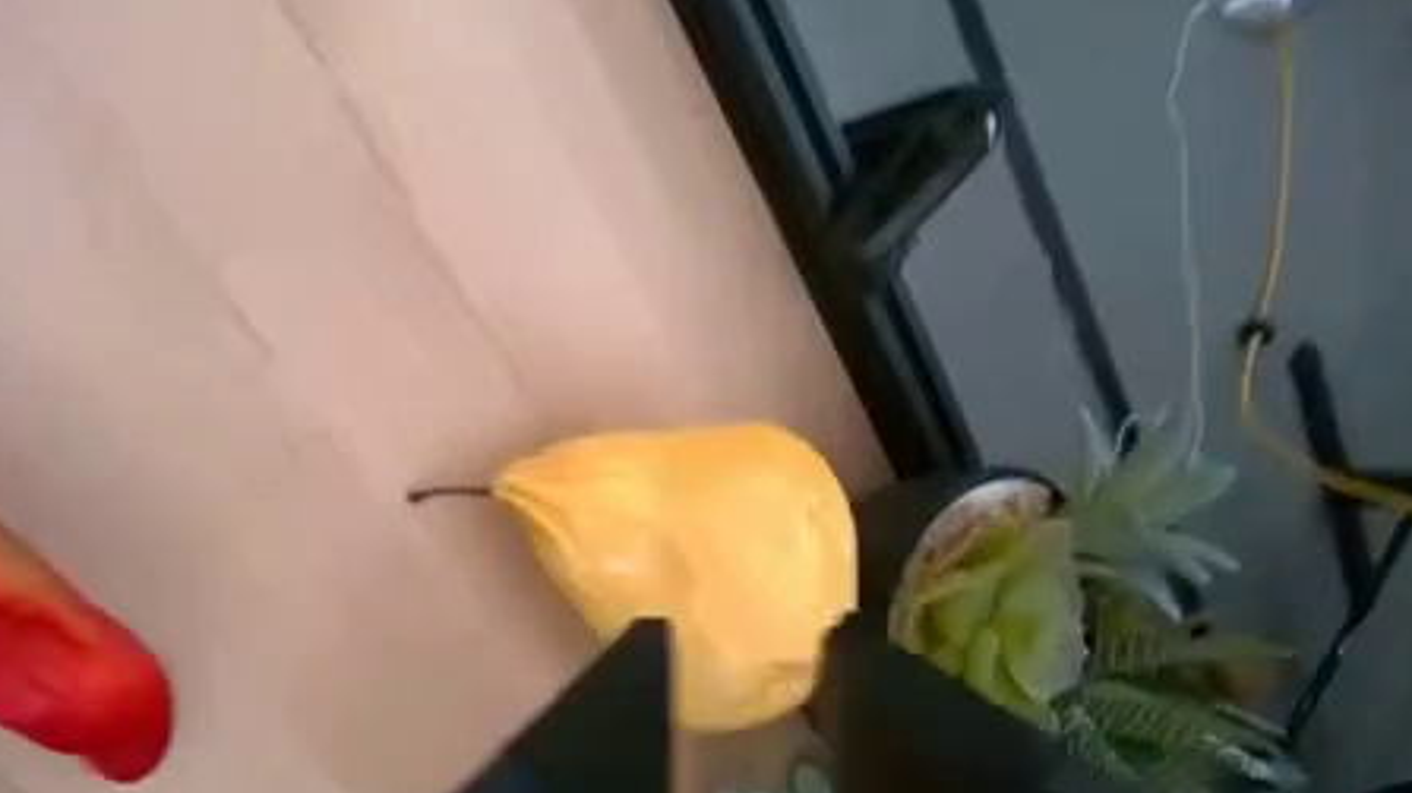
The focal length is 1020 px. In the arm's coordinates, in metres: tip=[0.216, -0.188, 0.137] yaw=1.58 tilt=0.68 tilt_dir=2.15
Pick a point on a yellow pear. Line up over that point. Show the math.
Yellow pear: at (680, 554)
Going straight down, the gripper lands at: (308, 584)
Gap right in the picture ≈ 0.074 m
Gap up in the picture ≈ 0.007 m
Picture right, in the arm's axes = (cos(yaw), sin(yaw)) = (cos(1.58), sin(1.58)) = (-0.009, 1.000)
Picture up, in the arm's axes = (-sin(yaw), cos(yaw)) = (-1.000, -0.009)
Move = gap right × picture right + gap up × picture up = 0.074 × (-0.009, 1.000) + 0.007 × (-1.000, -0.009) = (-0.008, 0.074) m
Target = tip + move = (0.216, -0.188) + (-0.008, 0.074) = (0.208, -0.114) m
Length of the move = √((-0.008)² + 0.074²) = 0.074 m
Lined up to begin with (within 0.02 m)? 0.074 ≥ 0.02, so no
